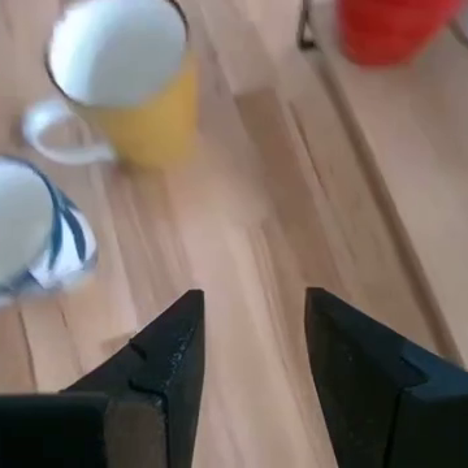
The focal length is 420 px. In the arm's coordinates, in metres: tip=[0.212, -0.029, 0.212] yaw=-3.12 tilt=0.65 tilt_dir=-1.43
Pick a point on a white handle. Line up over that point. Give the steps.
White handle: at (48, 111)
Where the gripper would land: (258, 342)
Offset right in the image: about -0.186 m
Offset up in the image: about 0.205 m
Image right, in the arm's axes = (cos(yaw), sin(yaw)) = (cos(-3.12), sin(-3.12)) = (-1.000, -0.022)
Image up, in the arm's axes = (-sin(yaw), cos(yaw)) = (0.022, -1.000)
Move = offset right * image right + offset up * image up = -0.186 * (-1.000, -0.022) + 0.205 * (0.022, -1.000) = (0.191, -0.201) m
Target = tip + move = (0.212, -0.029) + (0.191, -0.201) = (0.403, -0.230) m
Distance to move = sqrt(0.191^2 + (-0.201)^2) = 0.277 m
Lined up already (within 0.02 m)? 0.277 >= 0.02, so no
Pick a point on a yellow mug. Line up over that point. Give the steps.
Yellow mug: at (121, 59)
Where the gripper would land: (258, 342)
Offset right in the image: about -0.085 m
Offset up in the image: about 0.179 m
Image right, in the arm's axes = (cos(yaw), sin(yaw)) = (cos(-3.12), sin(-3.12)) = (-1.000, -0.022)
Image up, in the arm's axes = (-sin(yaw), cos(yaw)) = (0.022, -1.000)
Move = offset right * image right + offset up * image up = -0.085 * (-1.000, -0.022) + 0.179 * (0.022, -1.000) = (0.089, -0.177) m
Target = tip + move = (0.212, -0.029) + (0.089, -0.177) = (0.301, -0.206) m
Distance to move = sqrt(0.089^2 + (-0.177)^2) = 0.198 m
Lined up already (within 0.02 m)? 0.198 >= 0.02, so no
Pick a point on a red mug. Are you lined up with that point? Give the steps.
Red mug: at (386, 26)
Where the gripper would land: (258, 342)
Offset right in the image: about 0.088 m
Offset up in the image: about 0.192 m
Image right, in the arm's axes = (cos(yaw), sin(yaw)) = (cos(-3.12), sin(-3.12)) = (-1.000, -0.022)
Image up, in the arm's axes = (-sin(yaw), cos(yaw)) = (0.022, -1.000)
Move = offset right * image right + offset up * image up = 0.088 * (-1.000, -0.022) + 0.192 * (0.022, -1.000) = (-0.084, -0.194) m
Target = tip + move = (0.212, -0.029) + (-0.084, -0.194) = (0.128, -0.223) m
Distance to move = sqrt((-0.084)^2 + (-0.194)^2) = 0.211 m
Lined up (within 0.02 m)? 0.211 >= 0.02, so no
